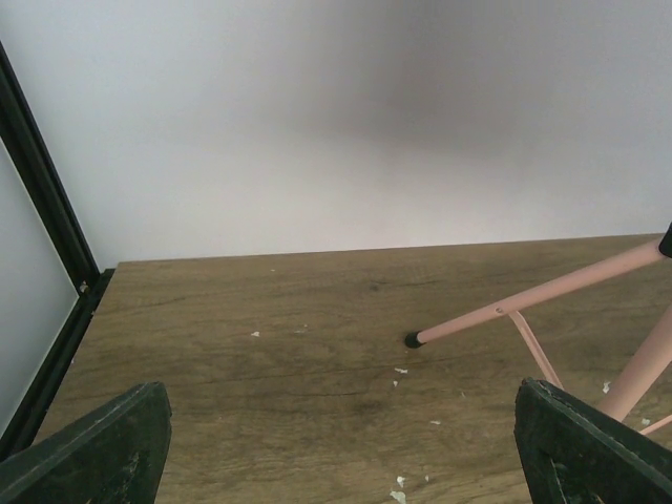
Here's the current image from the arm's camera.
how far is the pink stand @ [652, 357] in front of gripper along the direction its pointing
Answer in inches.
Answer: roughly 5.5in
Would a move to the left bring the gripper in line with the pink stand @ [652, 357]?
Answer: no
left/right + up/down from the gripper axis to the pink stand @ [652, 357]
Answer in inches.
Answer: 7.9in right / 3.9in down
